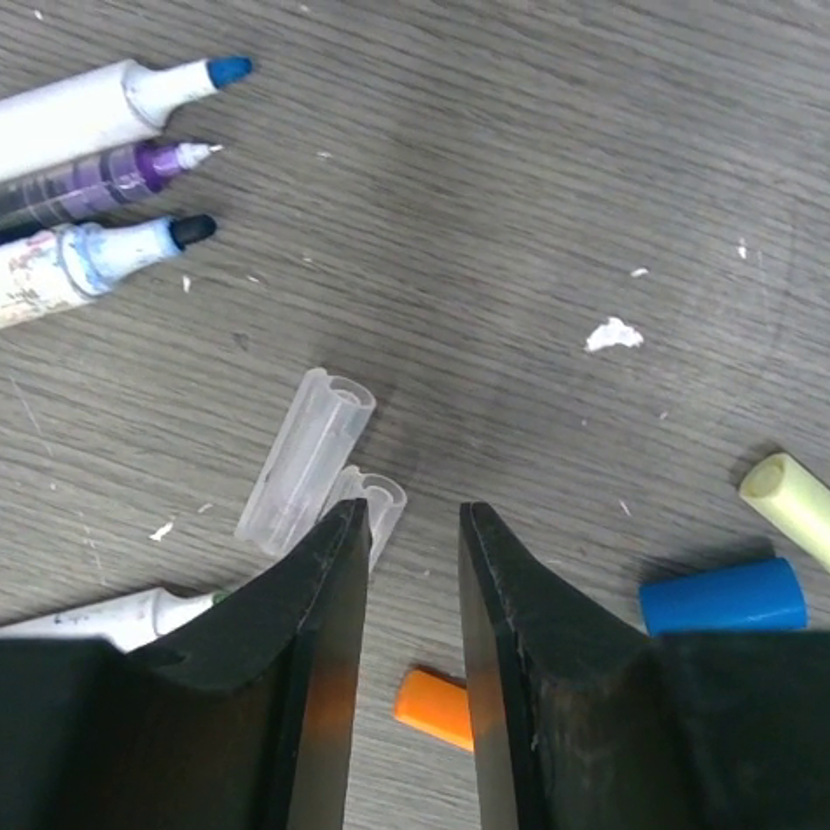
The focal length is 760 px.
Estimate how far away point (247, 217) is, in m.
0.140
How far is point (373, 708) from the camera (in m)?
0.185
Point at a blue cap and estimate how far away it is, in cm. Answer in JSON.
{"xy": [745, 594], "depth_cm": 15.1}
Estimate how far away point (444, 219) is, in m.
0.138
